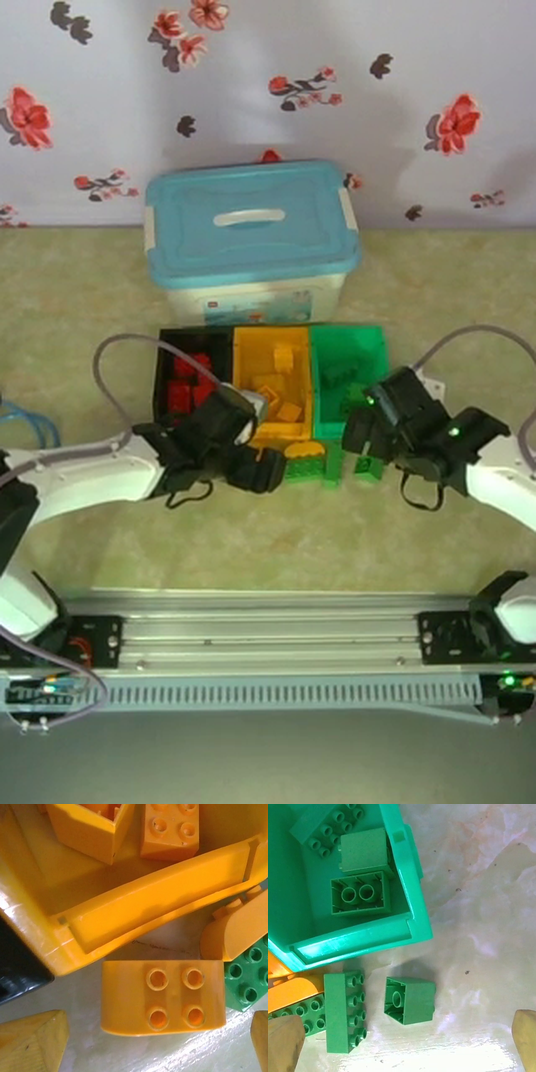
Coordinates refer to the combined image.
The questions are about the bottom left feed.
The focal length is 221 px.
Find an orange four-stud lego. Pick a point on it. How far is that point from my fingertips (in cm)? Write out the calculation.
Where the fingertips would meet: pixel (159, 1007), depth: about 9.5 cm
Orange four-stud lego: pixel (162, 998), depth: about 9.4 cm
Ahead = object depth - fingertip depth = 9.4 - 9.5 = -0.1 cm
Right of the fingertips: about 0.1 cm
Down from the fingertips: about -0.5 cm
Distance = sqrt(ahead^2 + right^2 + down^2) = sqrt((-0.1)^2 + 0.1^2 + (-0.5)^2) = 0.5 cm
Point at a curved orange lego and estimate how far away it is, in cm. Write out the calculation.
Position in the image: (252, 919)
Edges: (235, 900), (263, 936)
Apparent span = sqrt((263 - 235)^2 + (936 - 900)^2) = 46 px
Physical span: about 2.4 cm
Distance = focal length * physical span / apparent span = 221 * 2.4 / 46 = 11.5 cm
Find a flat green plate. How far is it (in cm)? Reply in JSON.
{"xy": [263, 967], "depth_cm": 12.8}
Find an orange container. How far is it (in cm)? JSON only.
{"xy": [162, 911], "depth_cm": 10.2}
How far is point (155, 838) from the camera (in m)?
0.119
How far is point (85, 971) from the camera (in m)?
0.126
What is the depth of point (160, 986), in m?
0.092
